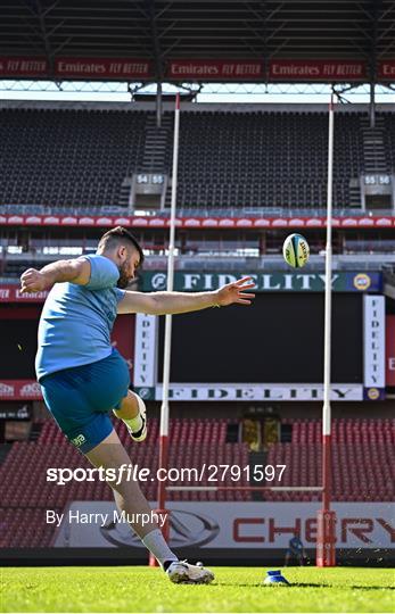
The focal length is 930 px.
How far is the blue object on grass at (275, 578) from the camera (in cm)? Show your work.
Edges: (263, 581), (289, 581)
True span ≈ 19.3 cm
Span in the image = 289 - 263 = 26 px
Depth = focal length · true span / span in the image = 930 · 19.3 / 26 = 690.3 cm
